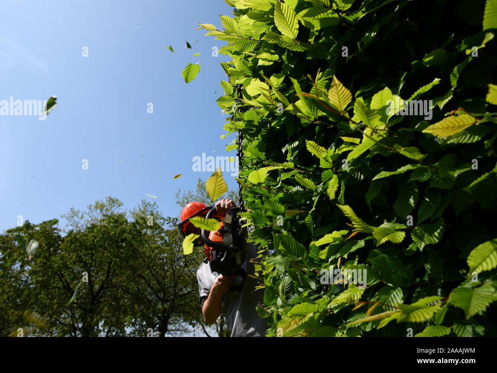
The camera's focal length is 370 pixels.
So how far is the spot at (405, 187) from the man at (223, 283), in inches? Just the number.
63.2
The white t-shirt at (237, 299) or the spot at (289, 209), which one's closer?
spot at (289, 209)
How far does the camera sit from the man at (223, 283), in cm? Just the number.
256.3
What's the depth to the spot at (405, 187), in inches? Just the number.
48.6
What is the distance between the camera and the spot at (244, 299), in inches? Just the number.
103.5
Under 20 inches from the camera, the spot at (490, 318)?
No
